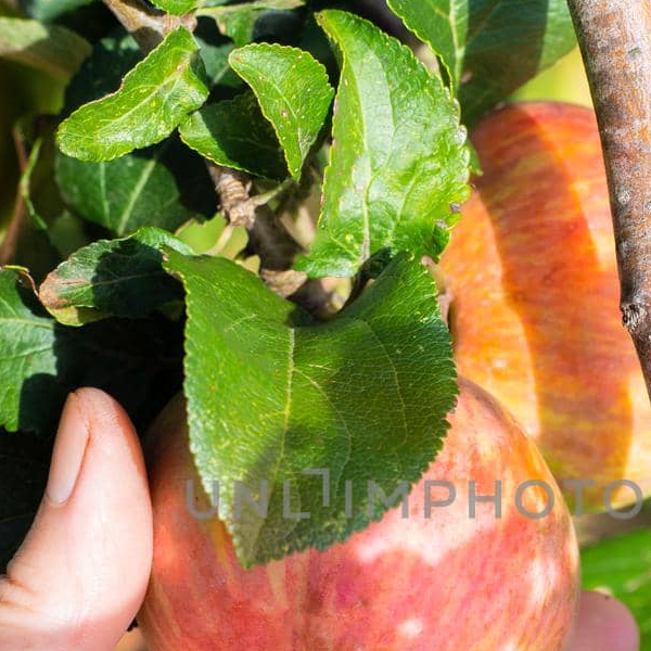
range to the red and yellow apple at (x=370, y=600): 26.8 cm
